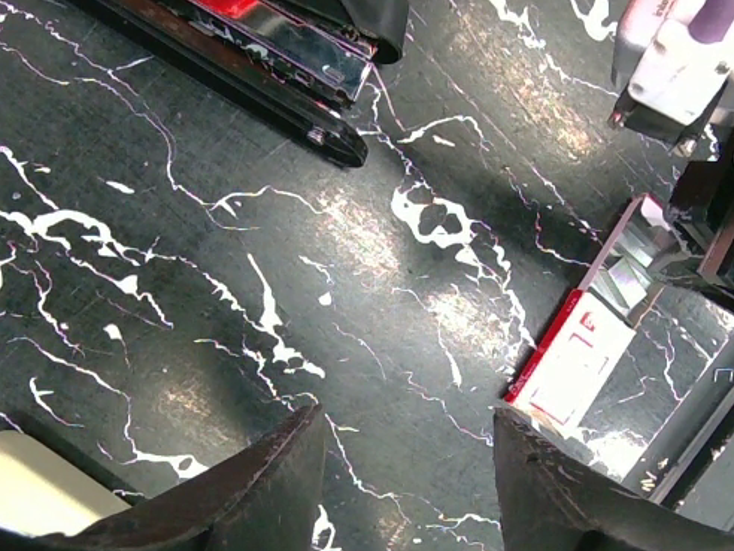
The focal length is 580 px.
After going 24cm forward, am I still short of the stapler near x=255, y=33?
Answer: No
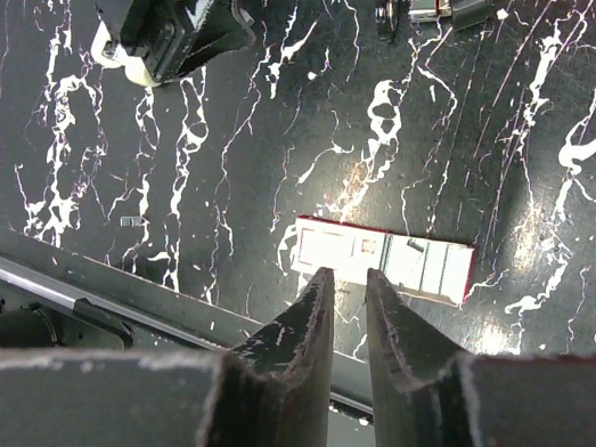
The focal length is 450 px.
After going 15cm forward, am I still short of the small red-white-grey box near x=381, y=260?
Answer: No
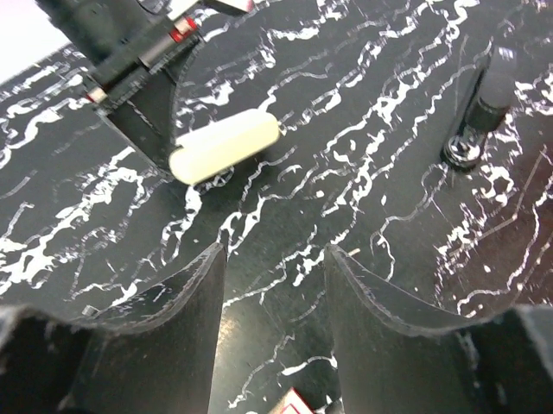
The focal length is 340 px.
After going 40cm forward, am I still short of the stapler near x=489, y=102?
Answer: No
